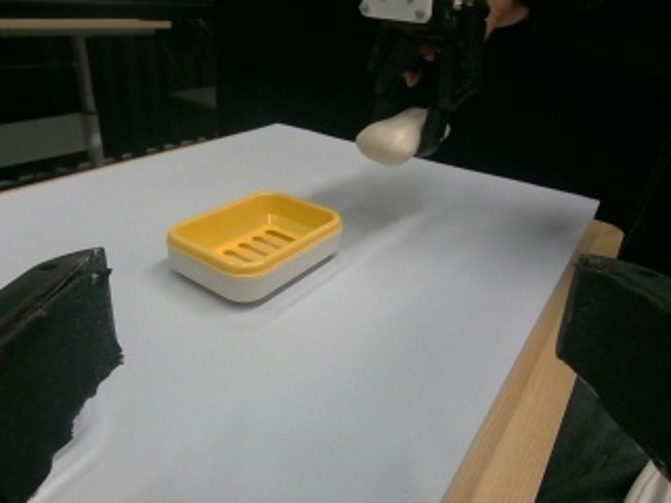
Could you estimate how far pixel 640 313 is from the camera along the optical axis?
78 millimetres

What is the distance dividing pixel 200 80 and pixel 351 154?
6.529 ft

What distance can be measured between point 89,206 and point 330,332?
303mm

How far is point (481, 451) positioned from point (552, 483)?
46mm

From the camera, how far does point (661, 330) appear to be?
7.4 centimetres

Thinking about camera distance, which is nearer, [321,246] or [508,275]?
[321,246]

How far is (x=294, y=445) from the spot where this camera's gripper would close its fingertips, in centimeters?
14.5

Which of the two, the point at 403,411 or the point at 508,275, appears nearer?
the point at 403,411

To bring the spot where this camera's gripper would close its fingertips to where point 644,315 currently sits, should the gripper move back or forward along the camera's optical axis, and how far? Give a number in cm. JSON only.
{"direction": "back", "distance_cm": 3.7}

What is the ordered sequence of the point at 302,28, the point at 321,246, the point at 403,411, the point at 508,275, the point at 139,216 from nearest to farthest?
the point at 403,411
the point at 321,246
the point at 508,275
the point at 139,216
the point at 302,28

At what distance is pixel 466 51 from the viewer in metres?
0.35

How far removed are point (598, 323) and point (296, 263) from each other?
26.5 cm

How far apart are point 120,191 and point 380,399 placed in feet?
1.24

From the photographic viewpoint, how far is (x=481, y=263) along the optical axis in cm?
41.6

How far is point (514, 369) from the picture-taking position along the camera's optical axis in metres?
0.30

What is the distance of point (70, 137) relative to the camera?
5.564ft

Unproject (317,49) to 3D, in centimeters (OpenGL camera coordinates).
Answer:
(-3.8, 41.4, -93.0)

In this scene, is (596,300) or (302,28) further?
(302,28)

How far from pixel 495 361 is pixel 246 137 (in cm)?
54.8

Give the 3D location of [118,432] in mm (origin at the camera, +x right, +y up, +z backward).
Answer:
(-109, -91, -219)

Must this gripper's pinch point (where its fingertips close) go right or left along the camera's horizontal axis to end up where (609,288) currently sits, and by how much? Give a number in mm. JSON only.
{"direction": "right", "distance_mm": 49}

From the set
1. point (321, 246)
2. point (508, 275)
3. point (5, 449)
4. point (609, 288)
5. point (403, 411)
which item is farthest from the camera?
point (508, 275)

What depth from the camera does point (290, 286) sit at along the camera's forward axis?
13.86 inches

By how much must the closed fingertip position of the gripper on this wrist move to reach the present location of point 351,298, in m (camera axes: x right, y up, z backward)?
(0.012, -0.028, -0.231)

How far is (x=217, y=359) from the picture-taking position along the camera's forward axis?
0.27 m

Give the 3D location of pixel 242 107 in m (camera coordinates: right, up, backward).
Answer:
(-0.233, 0.358, -1.118)

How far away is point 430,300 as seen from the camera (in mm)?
354
